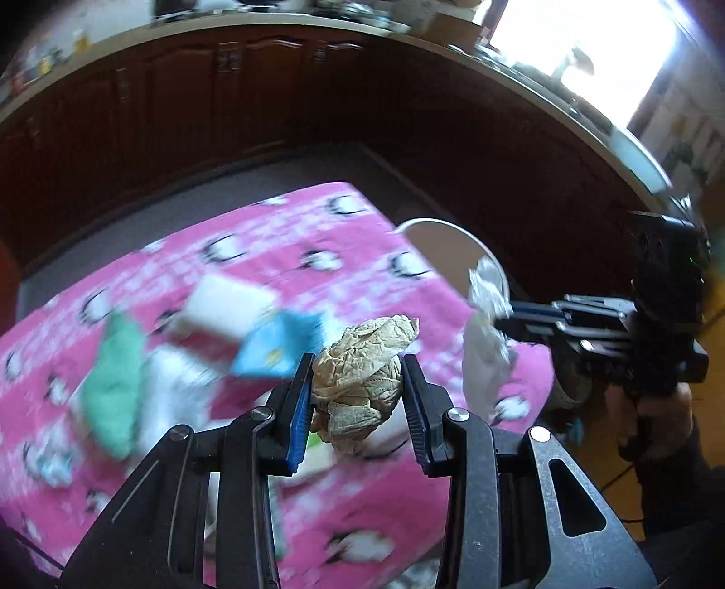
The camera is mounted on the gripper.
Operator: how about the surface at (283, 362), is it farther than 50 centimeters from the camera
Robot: no
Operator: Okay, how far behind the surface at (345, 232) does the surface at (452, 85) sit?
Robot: approx. 51.6 centimeters
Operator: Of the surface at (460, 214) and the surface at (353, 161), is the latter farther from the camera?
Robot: yes
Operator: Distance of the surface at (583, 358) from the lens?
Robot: approx. 11.3 centimeters
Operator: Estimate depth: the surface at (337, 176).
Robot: approx. 138.3 centimeters
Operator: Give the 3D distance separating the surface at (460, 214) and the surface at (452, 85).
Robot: approx. 62.2 centimeters
